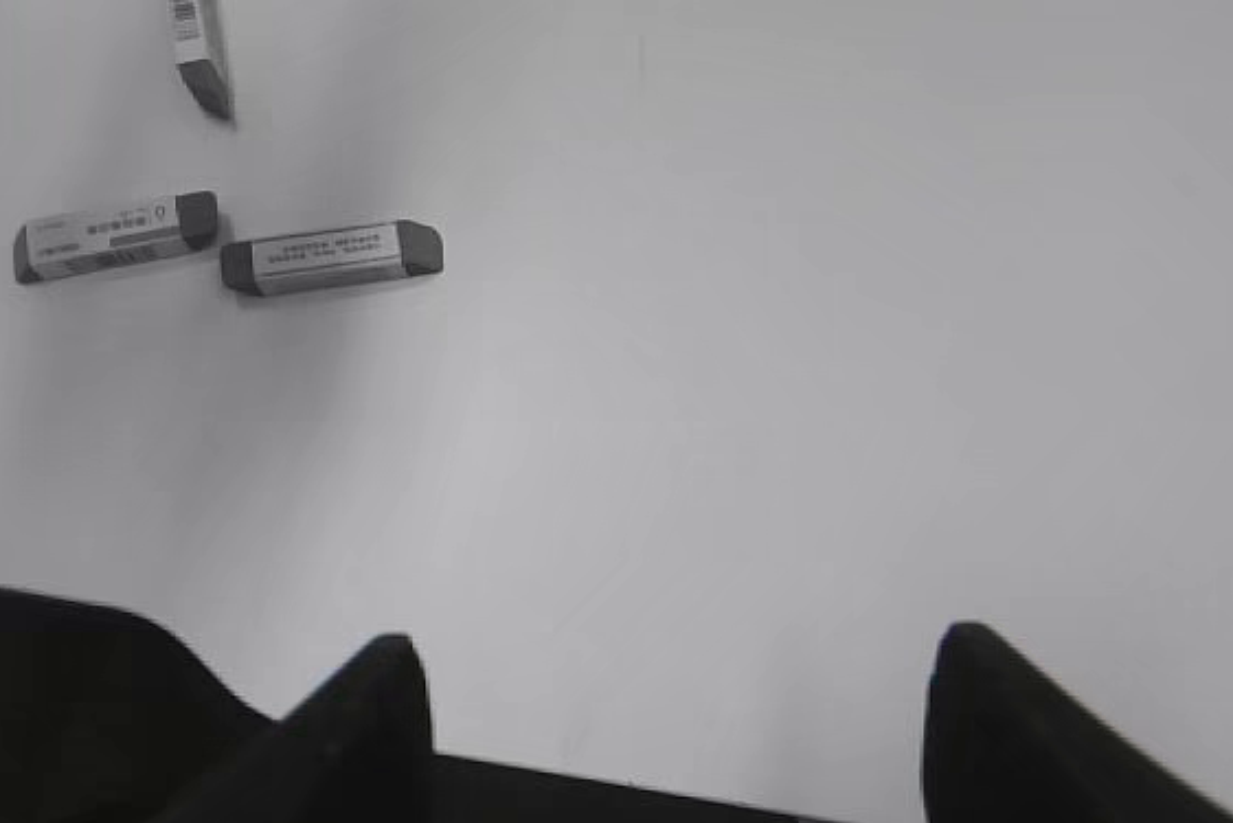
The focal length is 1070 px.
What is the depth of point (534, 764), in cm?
29.9
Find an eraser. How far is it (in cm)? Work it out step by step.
Position in the image: (75, 242)
Endpoints: (13, 254), (218, 218)
Size in pixels = √((218 − 13)² + (254 − 218)²) = 208 px
Physical size ≈ 6.2 cm
Depth = focal length × physical size ÷ size in pixels = 1070 × 6.2 ÷ 208 = 31.9 cm
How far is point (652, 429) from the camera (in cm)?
33.0
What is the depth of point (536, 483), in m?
0.323
